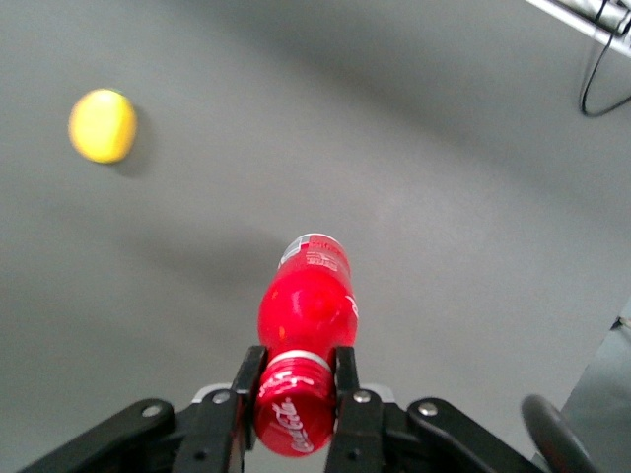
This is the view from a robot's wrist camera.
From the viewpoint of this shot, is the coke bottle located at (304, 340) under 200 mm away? Yes
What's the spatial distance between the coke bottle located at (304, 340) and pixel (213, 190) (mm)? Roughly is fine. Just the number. 369
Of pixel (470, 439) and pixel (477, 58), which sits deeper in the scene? pixel (477, 58)
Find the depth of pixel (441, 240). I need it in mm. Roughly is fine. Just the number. 489
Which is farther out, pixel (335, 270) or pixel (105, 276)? pixel (105, 276)
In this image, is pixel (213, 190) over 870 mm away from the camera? No
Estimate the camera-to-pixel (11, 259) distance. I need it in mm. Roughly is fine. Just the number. 486
